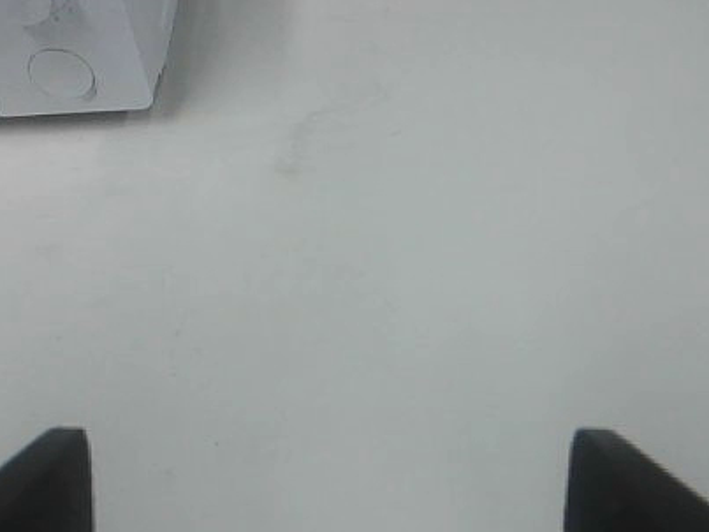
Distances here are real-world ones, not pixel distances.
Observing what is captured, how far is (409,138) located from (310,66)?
0.09m

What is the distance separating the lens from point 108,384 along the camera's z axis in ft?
1.37

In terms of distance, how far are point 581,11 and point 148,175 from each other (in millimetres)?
304

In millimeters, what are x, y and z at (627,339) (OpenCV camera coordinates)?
(129, 35, 421)

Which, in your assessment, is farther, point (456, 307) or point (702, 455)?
point (456, 307)

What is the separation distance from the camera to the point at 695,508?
9.7 centimetres

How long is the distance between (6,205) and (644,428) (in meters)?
0.36

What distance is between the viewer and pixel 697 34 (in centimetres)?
56.8

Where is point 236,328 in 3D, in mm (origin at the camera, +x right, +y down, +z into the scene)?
(-59, 31, 434)

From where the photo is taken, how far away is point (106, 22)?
0.47m

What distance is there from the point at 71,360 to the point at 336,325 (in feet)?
0.43

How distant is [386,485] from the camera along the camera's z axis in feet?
1.24

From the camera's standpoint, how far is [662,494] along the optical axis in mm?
99

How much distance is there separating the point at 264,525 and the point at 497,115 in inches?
11.08

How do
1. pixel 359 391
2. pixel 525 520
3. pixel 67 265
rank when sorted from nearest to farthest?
pixel 525 520
pixel 359 391
pixel 67 265

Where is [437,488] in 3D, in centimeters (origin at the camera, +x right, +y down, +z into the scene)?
(3.5, 9.5, 37.7)

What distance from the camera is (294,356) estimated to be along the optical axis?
42.2 cm

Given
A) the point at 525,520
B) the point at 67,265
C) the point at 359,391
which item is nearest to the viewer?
the point at 525,520

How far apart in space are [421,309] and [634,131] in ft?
0.59

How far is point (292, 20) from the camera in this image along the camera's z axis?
59.7cm

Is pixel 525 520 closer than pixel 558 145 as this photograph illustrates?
Yes

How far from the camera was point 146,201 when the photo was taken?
49.3 cm

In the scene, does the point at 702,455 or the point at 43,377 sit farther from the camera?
the point at 43,377
